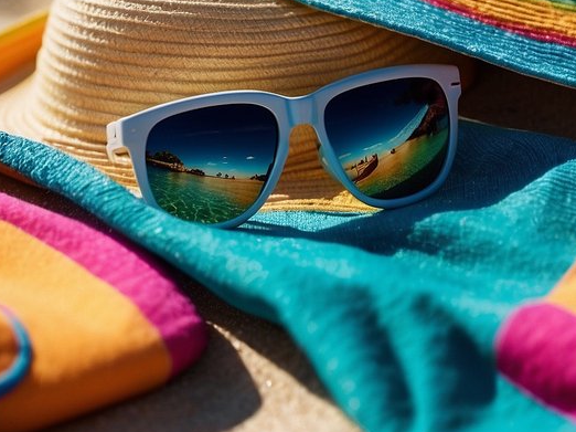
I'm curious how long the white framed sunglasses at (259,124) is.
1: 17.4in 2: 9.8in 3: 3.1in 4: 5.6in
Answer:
4
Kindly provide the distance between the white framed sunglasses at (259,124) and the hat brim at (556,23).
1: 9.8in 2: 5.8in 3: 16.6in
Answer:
2
